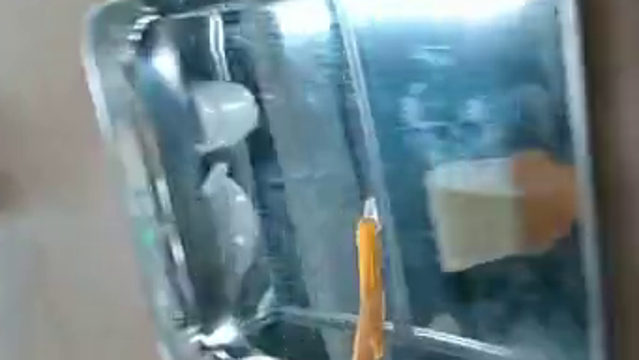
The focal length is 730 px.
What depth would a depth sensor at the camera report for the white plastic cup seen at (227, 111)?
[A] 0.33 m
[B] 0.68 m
A
